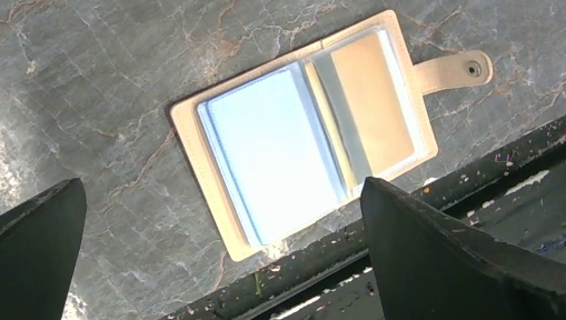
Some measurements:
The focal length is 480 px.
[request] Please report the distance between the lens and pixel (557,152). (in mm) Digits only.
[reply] 406
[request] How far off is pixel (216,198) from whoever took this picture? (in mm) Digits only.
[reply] 281
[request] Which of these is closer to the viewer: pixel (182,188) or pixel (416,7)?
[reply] pixel (182,188)
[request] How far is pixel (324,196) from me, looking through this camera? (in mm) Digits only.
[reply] 306
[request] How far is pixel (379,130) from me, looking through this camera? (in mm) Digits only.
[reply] 315
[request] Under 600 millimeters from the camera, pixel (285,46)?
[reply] Yes.
